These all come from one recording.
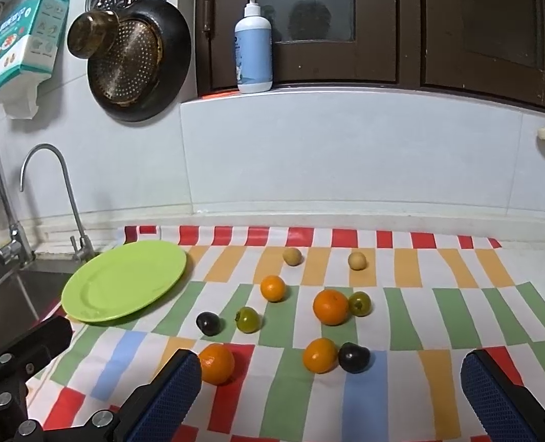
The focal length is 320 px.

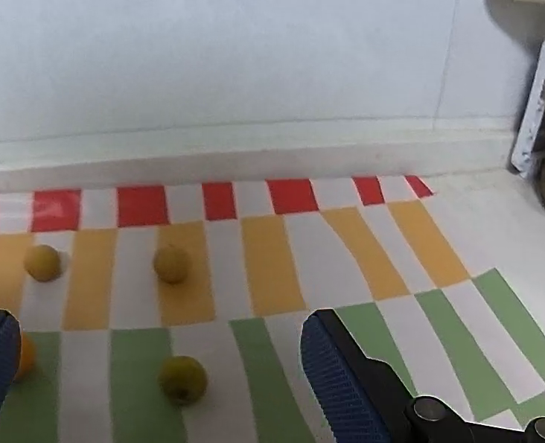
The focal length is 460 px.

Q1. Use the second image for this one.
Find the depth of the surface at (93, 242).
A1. It's about 345 mm away.

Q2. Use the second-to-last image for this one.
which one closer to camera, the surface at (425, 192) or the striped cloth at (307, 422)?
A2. It's the striped cloth at (307, 422).

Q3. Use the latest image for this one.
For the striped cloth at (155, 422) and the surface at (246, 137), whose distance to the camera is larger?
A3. That's the surface at (246, 137).

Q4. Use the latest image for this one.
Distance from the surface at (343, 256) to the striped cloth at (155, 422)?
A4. Somewhere around 197 mm.

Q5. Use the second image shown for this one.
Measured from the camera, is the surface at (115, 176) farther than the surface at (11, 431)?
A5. yes

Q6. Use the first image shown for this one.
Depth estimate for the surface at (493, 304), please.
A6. About 321 mm.

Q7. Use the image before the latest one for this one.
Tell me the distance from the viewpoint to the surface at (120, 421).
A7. Somewhere near 67 mm.

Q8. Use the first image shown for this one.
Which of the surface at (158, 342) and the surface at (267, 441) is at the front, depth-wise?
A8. It looks like the surface at (267, 441) is nearer.

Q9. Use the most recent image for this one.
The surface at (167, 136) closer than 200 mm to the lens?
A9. no

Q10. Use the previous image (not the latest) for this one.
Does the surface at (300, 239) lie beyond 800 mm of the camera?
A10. no

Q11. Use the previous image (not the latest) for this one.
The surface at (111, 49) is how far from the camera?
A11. 439 mm or so.

